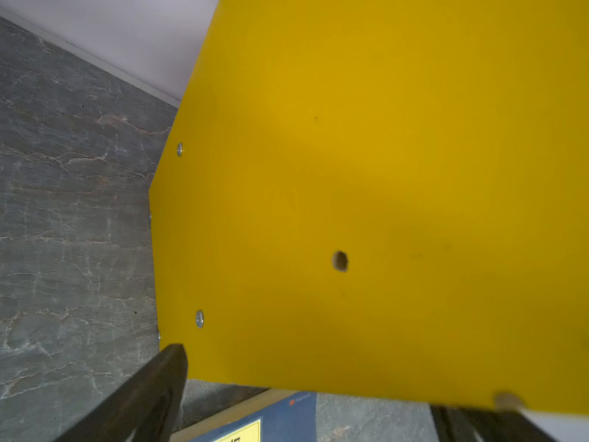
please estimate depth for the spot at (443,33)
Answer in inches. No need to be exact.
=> roughly 2in
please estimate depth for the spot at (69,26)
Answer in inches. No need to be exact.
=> roughly 13in
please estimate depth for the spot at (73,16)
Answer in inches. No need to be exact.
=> roughly 13in
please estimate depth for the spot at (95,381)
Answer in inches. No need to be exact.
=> roughly 9in
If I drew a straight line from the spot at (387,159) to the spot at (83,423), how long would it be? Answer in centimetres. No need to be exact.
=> roughly 10cm
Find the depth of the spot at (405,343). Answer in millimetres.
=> roughly 62mm
